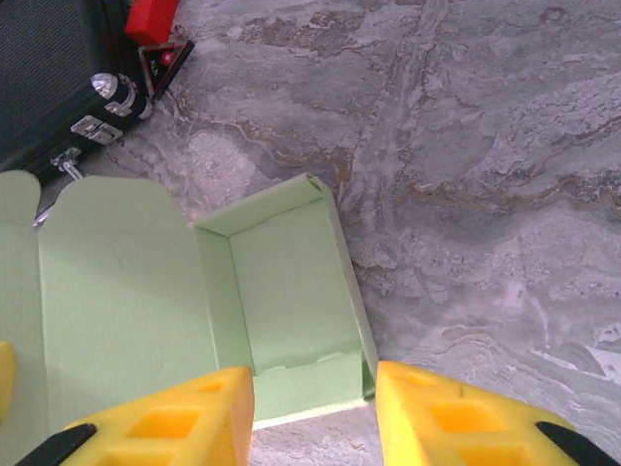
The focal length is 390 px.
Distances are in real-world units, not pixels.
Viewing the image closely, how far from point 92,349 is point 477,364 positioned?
239 millimetres

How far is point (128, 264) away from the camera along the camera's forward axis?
264mm

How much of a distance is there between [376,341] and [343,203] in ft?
0.344

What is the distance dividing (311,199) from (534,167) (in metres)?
0.157

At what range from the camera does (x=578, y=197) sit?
241 mm

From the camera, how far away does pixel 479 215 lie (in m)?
0.262

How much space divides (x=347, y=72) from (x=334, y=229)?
13.5cm

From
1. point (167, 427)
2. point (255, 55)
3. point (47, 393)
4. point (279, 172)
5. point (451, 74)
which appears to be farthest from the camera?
point (255, 55)

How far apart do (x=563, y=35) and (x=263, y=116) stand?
9.10 inches

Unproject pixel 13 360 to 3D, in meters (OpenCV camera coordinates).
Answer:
(-0.154, 0.066, 0.199)

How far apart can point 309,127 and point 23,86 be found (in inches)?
11.52

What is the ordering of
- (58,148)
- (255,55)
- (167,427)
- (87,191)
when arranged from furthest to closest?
1. (58,148)
2. (255,55)
3. (87,191)
4. (167,427)

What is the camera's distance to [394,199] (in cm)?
28.6

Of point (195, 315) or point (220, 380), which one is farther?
point (195, 315)

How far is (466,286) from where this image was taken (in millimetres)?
257

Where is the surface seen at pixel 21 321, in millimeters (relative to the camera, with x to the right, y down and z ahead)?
(-160, 49, 213)

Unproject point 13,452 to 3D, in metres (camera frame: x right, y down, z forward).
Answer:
(-0.144, 0.106, 0.187)

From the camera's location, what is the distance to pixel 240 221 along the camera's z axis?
1.039 feet

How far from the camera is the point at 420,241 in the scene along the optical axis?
274 millimetres

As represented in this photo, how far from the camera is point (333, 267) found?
295mm

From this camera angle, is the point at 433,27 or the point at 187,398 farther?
the point at 433,27

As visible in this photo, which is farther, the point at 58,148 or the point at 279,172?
the point at 58,148

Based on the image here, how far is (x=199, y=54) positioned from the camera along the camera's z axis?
38.8cm
